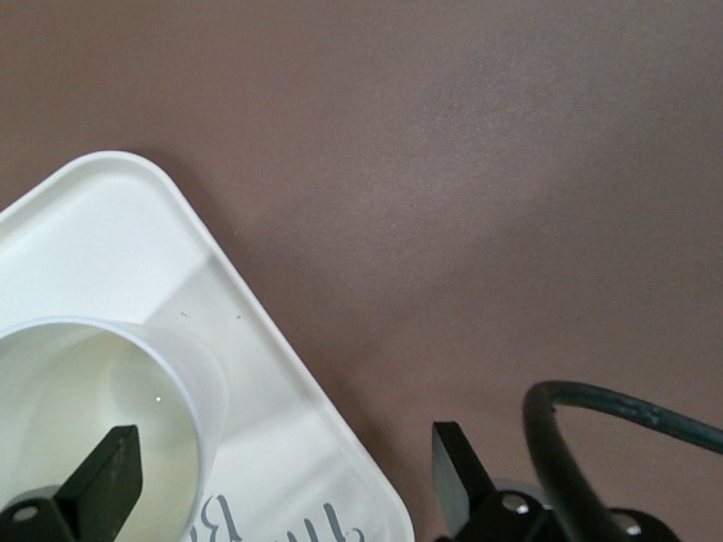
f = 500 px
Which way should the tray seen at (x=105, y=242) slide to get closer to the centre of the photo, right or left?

right

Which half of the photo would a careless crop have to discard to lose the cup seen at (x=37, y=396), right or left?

left

